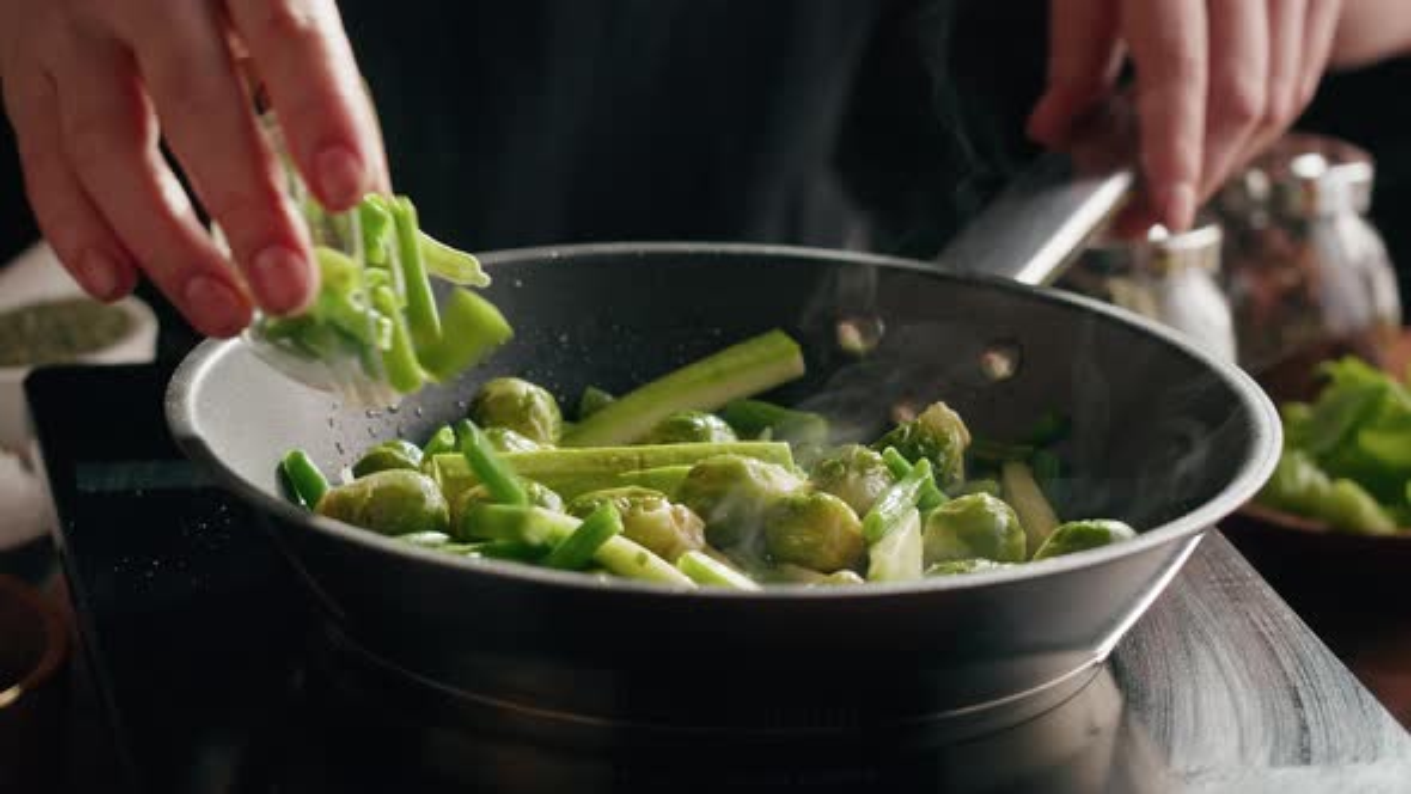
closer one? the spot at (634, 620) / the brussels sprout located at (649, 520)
The spot at (634, 620)
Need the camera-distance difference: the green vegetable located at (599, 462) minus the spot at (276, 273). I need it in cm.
11.9 cm
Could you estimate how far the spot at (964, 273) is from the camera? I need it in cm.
75.7 cm
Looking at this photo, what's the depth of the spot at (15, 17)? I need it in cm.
65.2 cm
